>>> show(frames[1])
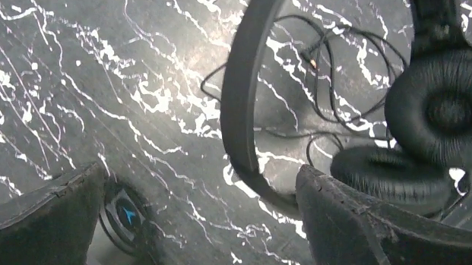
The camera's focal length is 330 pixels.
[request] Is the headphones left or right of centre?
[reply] right
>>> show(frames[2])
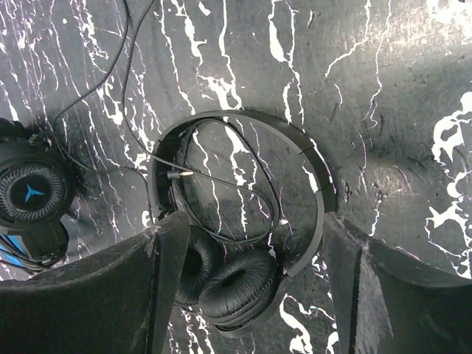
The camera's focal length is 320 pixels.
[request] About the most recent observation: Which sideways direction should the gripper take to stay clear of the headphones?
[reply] right
